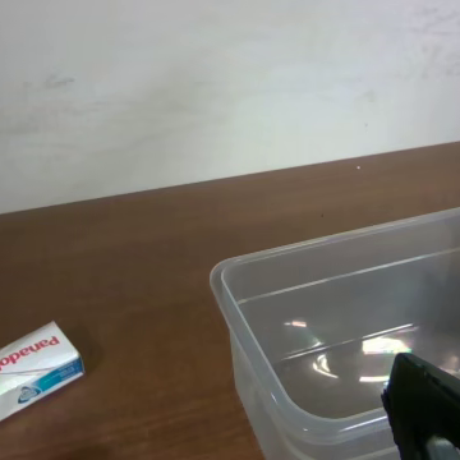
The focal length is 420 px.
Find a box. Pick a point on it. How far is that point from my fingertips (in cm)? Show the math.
Where the fingertips would meet: at (186, 377), depth ≈ 9.5 cm
Box: at (37, 364), depth ≈ 29.9 cm
Ahead = object depth − fingertip depth = 29.9 − 9.5 = 20.4 cm
Right of the fingertips ≈ -11.0 cm
Down from the fingertips ≈ 6.3 cm
Distance = √(ahead² + right² + down²) = √(20.4² + (-11.0)² + 6.3²) = 24.0 cm
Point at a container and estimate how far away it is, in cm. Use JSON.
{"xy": [344, 299], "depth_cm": 30.1}
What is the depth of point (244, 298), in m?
0.275
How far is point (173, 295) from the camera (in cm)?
40.0
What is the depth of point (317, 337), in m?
0.311
